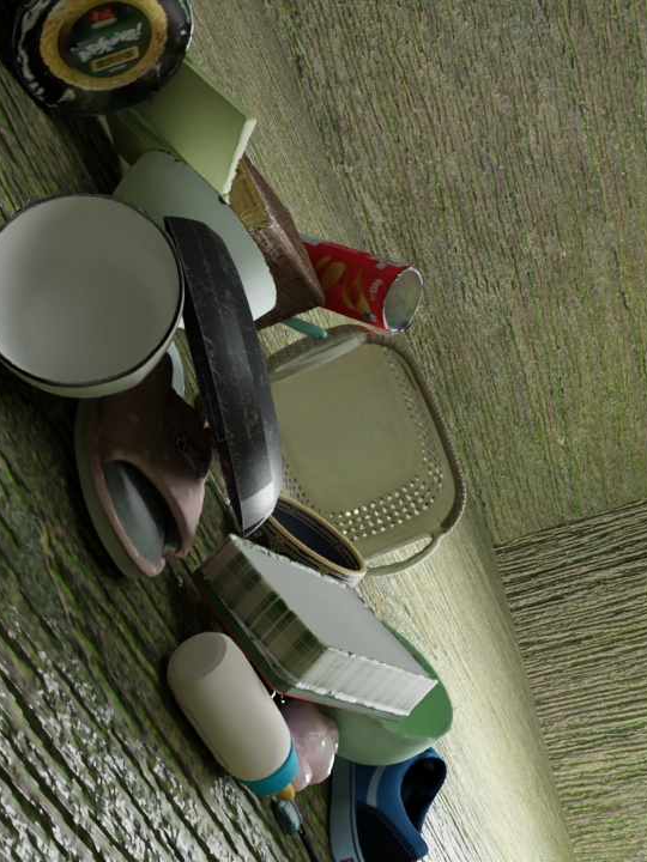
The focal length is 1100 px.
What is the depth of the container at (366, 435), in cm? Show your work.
Endpoints: (310, 337), (412, 567)
Actual size ≈ 25.7 cm
Size in the image = √((412 - 310)² + (567 - 337)²) = 252 px
Distance = focal length × actual size / size in the image = 1100 × 25.7 / 252 = 112.2 cm
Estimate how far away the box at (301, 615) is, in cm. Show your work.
Endpoints: (229, 535), (396, 719)
Actual size ≈ 17.8 cm
Size in the image = √((396 - 229)² + (719 - 535)²) = 248 px
Distance = focal length × actual size / size in the image = 1100 × 17.8 / 248 = 79.0 cm
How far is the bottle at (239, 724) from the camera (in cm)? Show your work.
Endpoints: (186, 639), (287, 790)
Actual size ≈ 11.7 cm
Size in the image = √((287 - 186)² + (790 - 639)²) = 182 px
Distance = focal length × actual size / size in the image = 1100 × 11.7 / 182 = 70.7 cm
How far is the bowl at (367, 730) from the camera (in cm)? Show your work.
Endpoints: (424, 657), (339, 756)
Actual size ≈ 10.9 cm
Size in the image = √((424 - 339)² + (756 - 657)²) = 130 px
Distance = focal length × actual size / size in the image = 1100 × 10.9 / 130 = 92.2 cm
